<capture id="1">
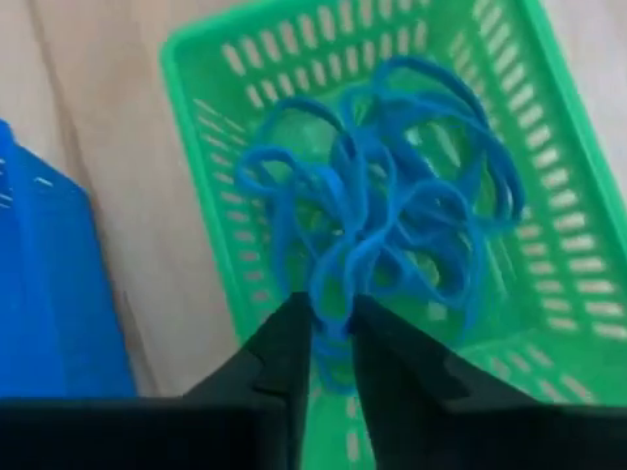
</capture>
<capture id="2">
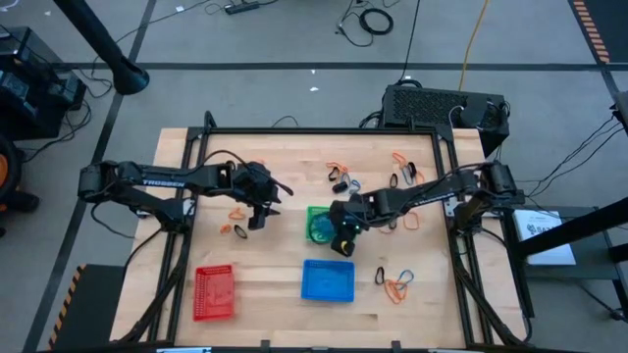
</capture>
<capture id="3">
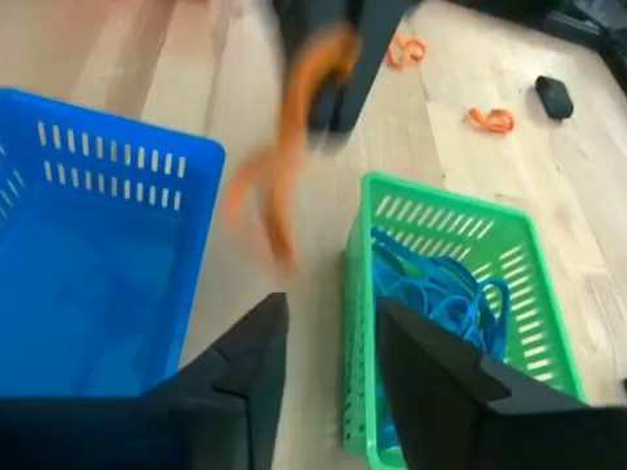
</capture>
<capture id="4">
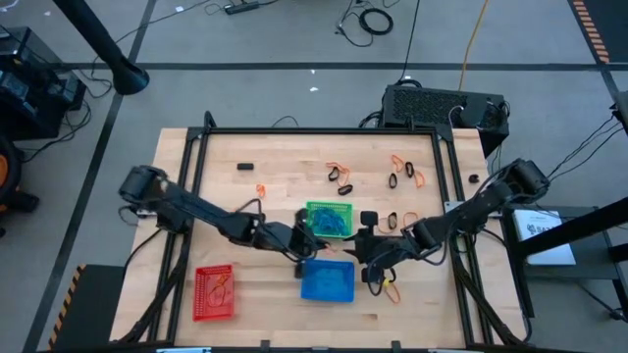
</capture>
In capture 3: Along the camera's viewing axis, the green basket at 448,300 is 23 centimeters out.
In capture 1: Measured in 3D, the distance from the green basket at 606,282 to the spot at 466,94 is 8 centimeters.
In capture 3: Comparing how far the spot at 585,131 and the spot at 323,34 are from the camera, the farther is the spot at 585,131.
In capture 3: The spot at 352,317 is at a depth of 23 centimeters.
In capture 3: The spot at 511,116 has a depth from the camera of 42 centimeters.
